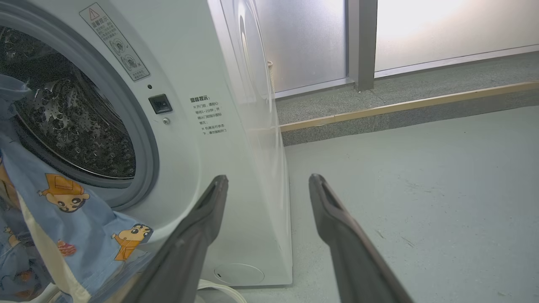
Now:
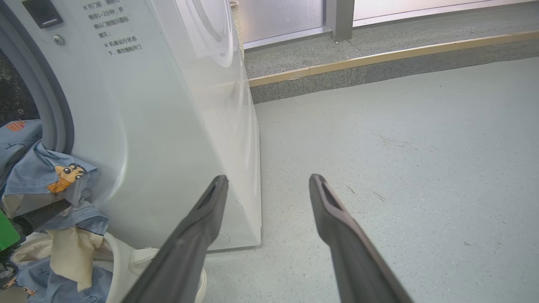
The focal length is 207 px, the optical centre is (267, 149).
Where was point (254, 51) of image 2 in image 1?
[284, 100]
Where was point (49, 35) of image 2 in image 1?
[160, 118]
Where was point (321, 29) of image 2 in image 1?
[344, 80]
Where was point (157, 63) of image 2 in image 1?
[236, 137]
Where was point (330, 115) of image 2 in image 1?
[356, 159]
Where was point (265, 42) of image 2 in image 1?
[293, 92]
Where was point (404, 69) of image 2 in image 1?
[426, 115]
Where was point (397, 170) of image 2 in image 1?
[425, 216]
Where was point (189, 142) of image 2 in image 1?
[246, 189]
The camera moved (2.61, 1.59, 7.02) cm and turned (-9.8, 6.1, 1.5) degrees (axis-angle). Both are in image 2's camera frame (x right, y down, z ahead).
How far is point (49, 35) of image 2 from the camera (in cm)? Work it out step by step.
Same point in image 1: (160, 118)
Lens distortion: too large to triangulate
Depth ≈ 16.4 cm
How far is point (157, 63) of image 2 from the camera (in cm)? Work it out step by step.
Same point in image 1: (236, 137)
Lens distortion: small
Corrected for the turn = (236, 137) rotated by (9.8, -6.1, -1.5) degrees = (211, 101)
Parallax in x = 211 - 157 = 54 px
Pixels from centre = 211 - 267 = -56 px
Depth = (focal length * move right - pixels from centre * move ahead) / parallax = (207 * 2.61 - (-56) * 7.02) / 54 = (540.27 - (-393.12)) / 54 = 933.39 / 54 = 17.3 cm
